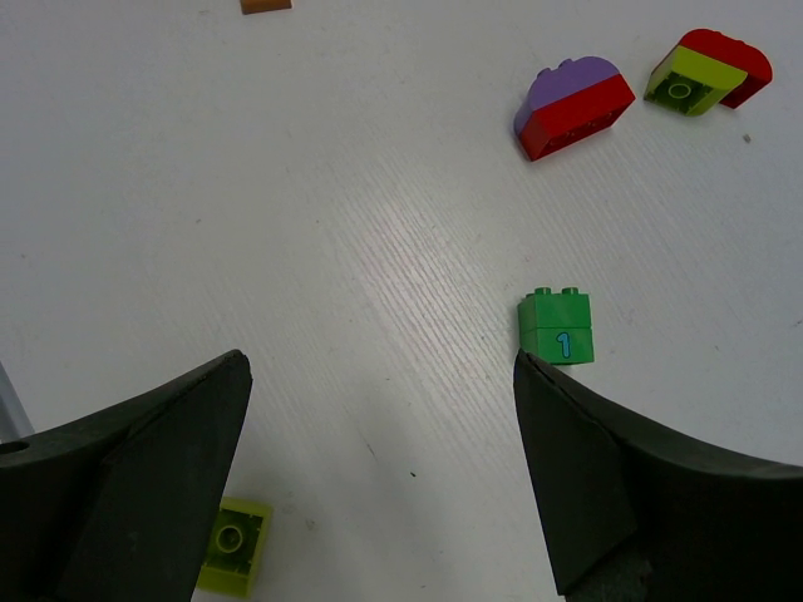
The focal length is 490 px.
Would swinging the camera left bring the purple brick located at (572, 75) closer to the middle of the image?
A) yes
B) no

B

Should the operator aim the camera further left or right to frame the purple brick located at (572, 75) in the middle?
A) left
B) right

B

